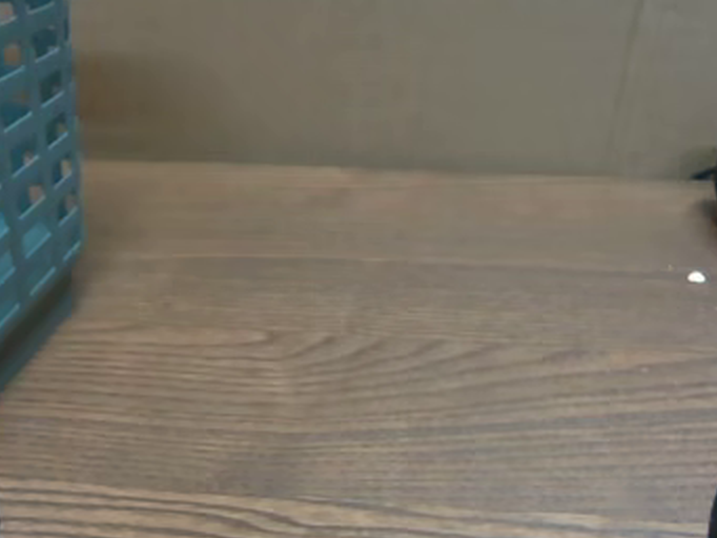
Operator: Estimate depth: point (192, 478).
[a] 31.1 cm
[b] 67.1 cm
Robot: a
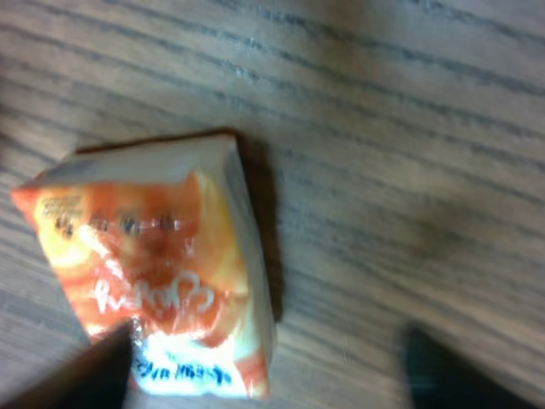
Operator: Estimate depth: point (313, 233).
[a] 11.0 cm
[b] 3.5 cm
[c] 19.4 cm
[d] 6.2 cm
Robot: a
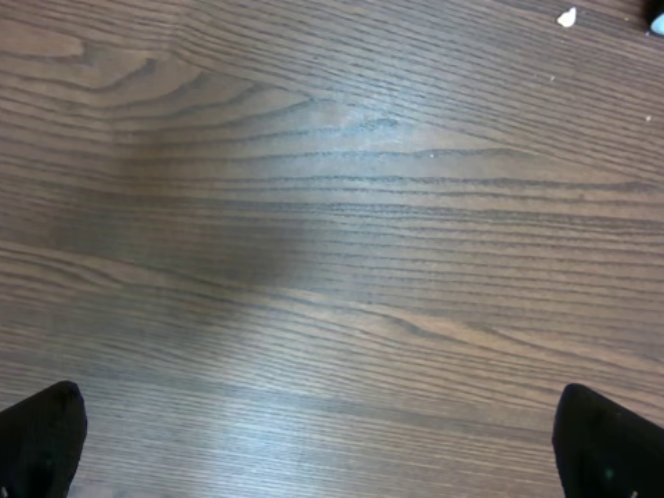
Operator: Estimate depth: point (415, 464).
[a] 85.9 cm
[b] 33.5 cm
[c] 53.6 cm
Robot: b
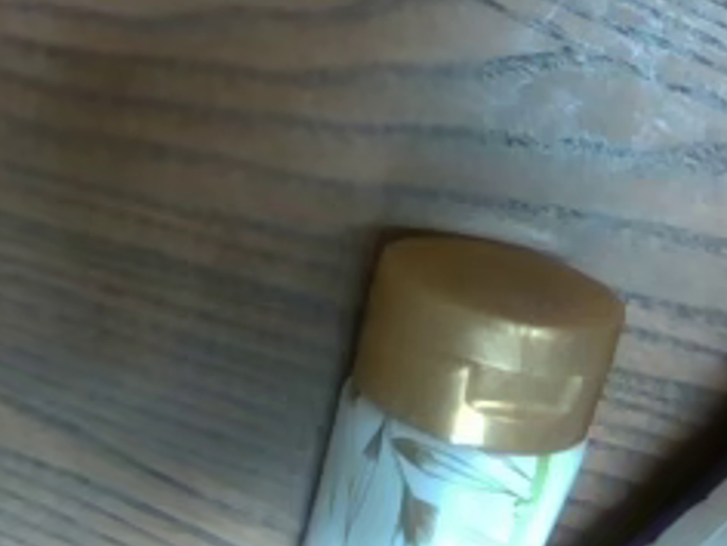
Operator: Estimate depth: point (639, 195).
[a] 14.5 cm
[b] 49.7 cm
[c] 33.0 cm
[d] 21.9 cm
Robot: d
